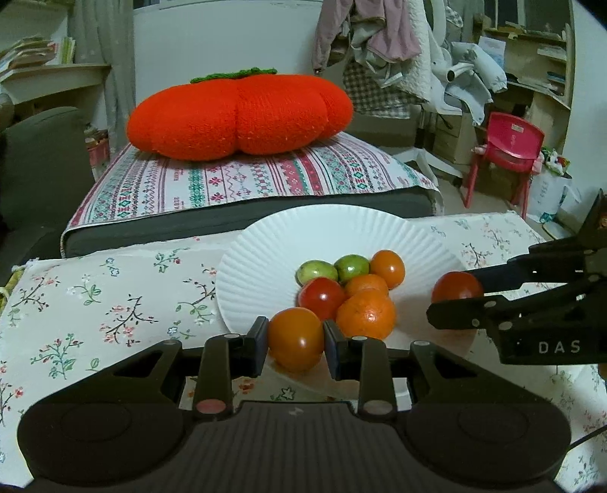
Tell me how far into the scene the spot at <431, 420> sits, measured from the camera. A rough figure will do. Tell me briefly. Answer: Around 51 millimeters.
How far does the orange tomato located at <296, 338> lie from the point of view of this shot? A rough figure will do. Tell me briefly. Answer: Somewhere near 139 millimeters.
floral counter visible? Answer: Yes.
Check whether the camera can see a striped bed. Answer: Yes.
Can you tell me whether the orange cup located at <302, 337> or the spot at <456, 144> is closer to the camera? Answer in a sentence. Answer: I don't see any orange cup in this image.
